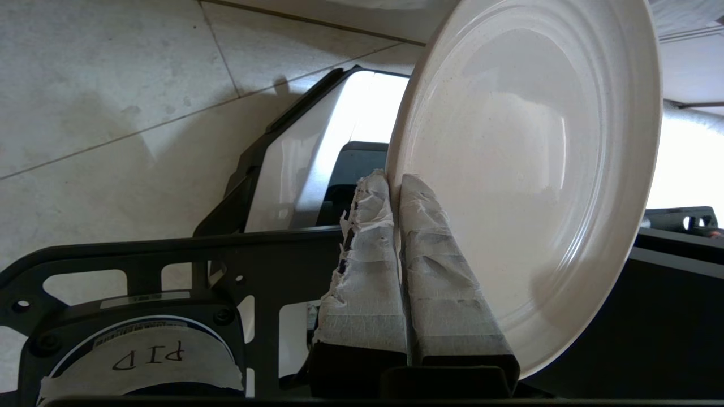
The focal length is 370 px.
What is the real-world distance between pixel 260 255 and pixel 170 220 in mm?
452

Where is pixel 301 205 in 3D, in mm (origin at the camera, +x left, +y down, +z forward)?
(76, -4, 451)

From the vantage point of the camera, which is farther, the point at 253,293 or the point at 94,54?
the point at 94,54

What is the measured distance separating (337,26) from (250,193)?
37.4 cm

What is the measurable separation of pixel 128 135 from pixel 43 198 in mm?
142

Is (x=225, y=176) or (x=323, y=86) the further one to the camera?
(x=225, y=176)

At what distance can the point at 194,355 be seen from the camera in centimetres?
16.9

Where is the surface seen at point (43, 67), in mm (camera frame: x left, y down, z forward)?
(427, -188, 488)

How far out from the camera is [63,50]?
19.40 inches

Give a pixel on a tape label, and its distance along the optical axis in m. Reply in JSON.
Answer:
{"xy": [149, 356], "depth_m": 0.161}

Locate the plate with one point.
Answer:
(526, 169)

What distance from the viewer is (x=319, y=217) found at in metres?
0.474

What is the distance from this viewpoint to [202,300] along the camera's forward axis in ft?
0.650

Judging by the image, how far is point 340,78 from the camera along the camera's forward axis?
0.453 meters

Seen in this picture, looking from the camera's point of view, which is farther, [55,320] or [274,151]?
[274,151]

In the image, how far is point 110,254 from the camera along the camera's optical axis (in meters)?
0.187

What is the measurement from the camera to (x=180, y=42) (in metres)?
0.551

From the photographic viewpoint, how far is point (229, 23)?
1.884ft

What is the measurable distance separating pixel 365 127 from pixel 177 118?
31.1 cm
